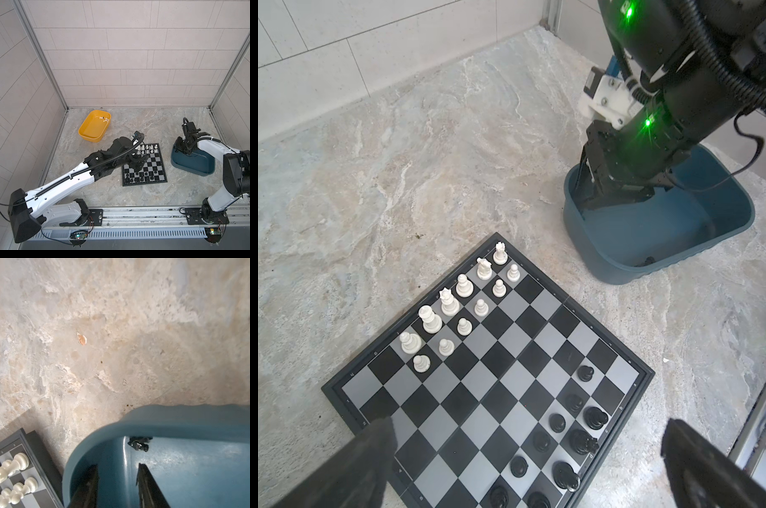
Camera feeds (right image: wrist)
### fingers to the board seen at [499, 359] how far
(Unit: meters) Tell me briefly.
The gap from the gripper tips to the board seen at [499, 359] is around 0.222 m.

